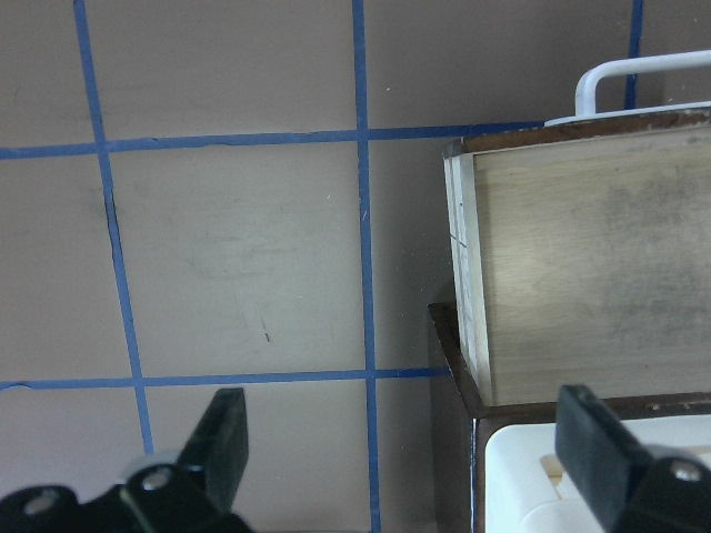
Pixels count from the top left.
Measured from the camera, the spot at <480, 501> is 0.319 m away.
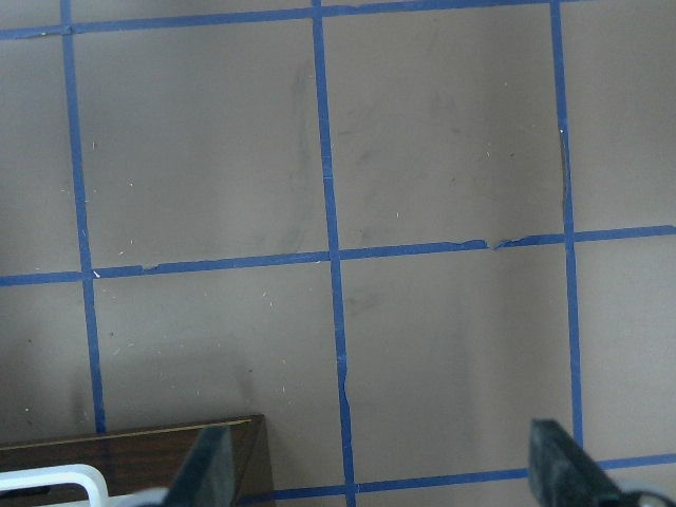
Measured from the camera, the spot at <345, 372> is 0.492 m away.
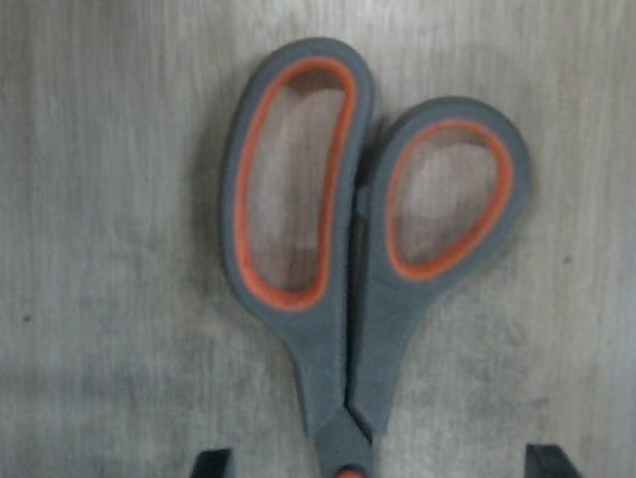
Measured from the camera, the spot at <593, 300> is 0.194 m away.
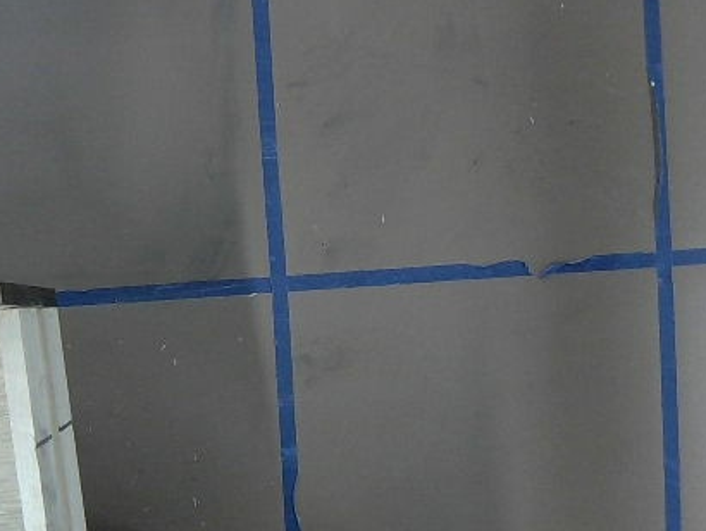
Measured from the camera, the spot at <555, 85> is 0.498 m away.
